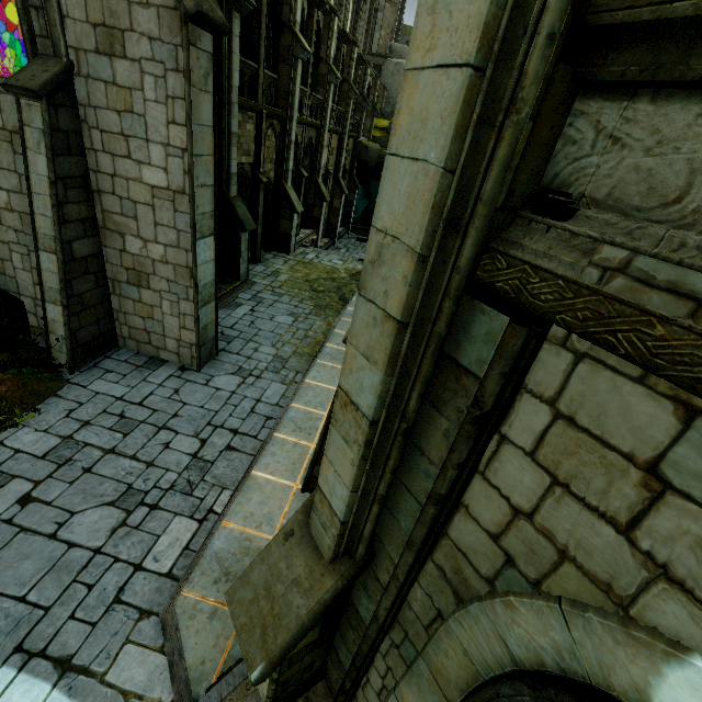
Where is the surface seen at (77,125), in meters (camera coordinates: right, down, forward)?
(-5.65, -4.66, 7.25)

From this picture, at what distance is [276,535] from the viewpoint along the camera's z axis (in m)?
3.28

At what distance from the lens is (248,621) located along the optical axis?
121 inches

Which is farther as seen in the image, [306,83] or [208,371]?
[306,83]

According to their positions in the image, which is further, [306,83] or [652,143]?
[306,83]

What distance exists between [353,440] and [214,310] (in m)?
8.48

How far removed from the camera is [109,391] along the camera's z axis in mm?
8469

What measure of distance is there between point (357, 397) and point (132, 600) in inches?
214

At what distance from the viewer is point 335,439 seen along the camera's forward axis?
247cm

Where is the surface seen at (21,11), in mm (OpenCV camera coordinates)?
(-6119, -6302, 6516)

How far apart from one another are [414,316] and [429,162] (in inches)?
26.3

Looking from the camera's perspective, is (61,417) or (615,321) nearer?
(615,321)

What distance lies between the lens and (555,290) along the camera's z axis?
1.43m

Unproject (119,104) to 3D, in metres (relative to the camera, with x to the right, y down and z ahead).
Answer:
(-4.62, -4.90, 6.98)

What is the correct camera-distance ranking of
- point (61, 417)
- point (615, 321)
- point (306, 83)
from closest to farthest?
point (615, 321), point (61, 417), point (306, 83)

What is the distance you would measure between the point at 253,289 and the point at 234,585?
13215 mm

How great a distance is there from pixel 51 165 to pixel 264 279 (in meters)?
9.66

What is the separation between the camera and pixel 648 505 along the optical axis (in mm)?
1294

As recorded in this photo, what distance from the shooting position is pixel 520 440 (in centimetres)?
167

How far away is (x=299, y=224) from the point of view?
75.0 feet

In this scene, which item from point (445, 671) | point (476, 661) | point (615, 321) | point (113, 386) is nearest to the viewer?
point (615, 321)

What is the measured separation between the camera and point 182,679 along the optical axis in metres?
4.39

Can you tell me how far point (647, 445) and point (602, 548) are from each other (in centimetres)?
51
